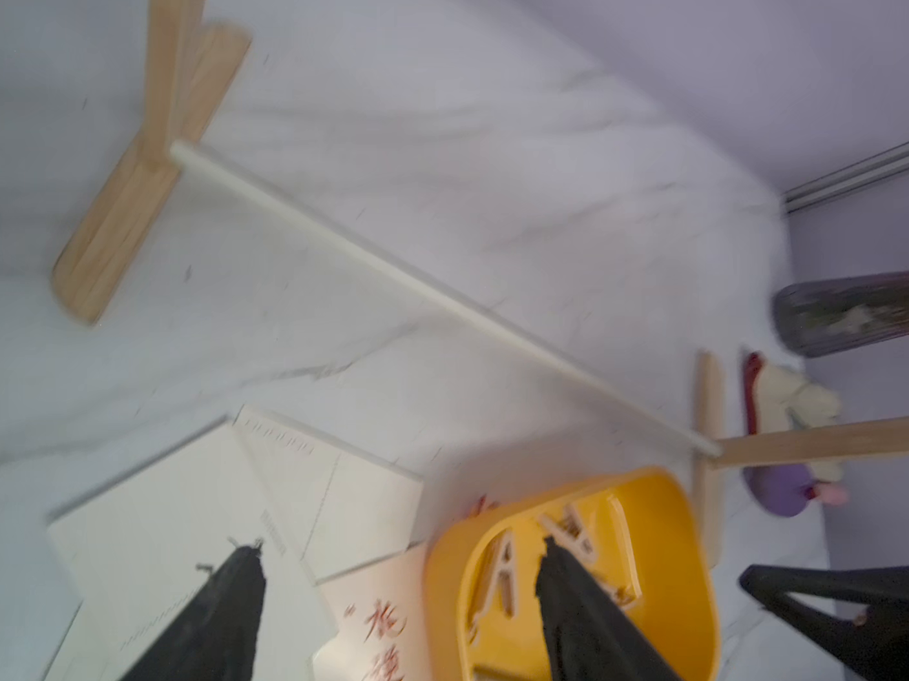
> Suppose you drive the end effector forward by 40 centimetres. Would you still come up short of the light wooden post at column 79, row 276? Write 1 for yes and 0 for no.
0
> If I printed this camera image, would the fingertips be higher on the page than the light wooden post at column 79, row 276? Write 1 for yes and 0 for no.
0
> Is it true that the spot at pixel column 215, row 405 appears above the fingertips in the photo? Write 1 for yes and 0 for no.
1
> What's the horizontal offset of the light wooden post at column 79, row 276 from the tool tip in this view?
Left: 18.6 centimetres
